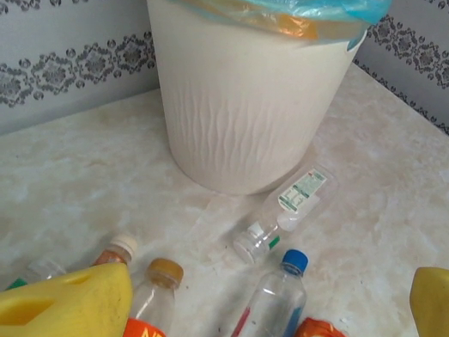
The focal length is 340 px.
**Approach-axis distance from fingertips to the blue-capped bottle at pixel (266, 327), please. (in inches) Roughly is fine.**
8 in.

